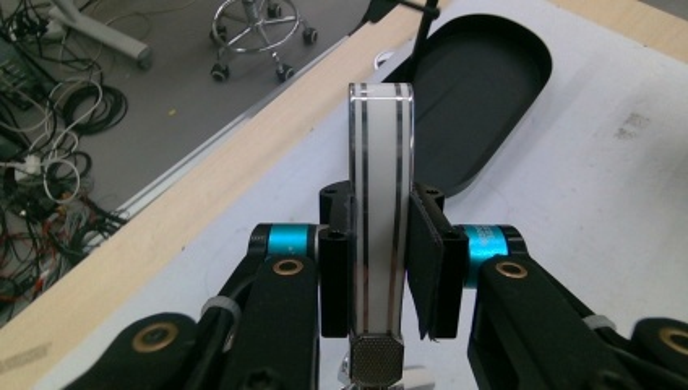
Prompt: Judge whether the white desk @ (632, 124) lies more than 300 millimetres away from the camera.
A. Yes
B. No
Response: A

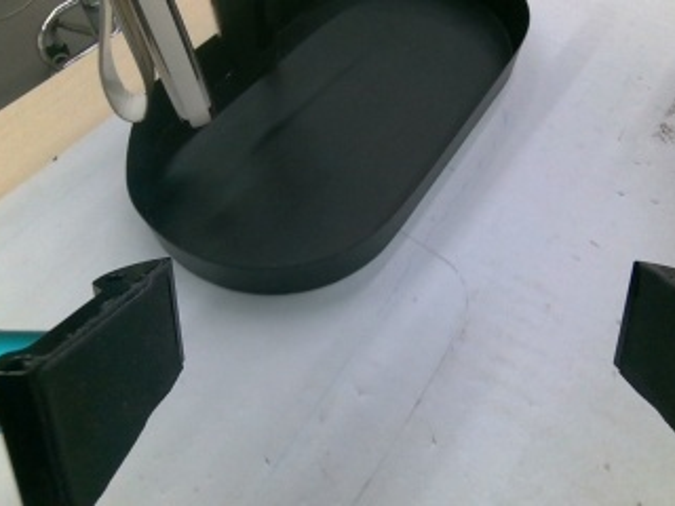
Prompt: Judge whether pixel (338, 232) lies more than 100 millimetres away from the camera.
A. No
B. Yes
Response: B

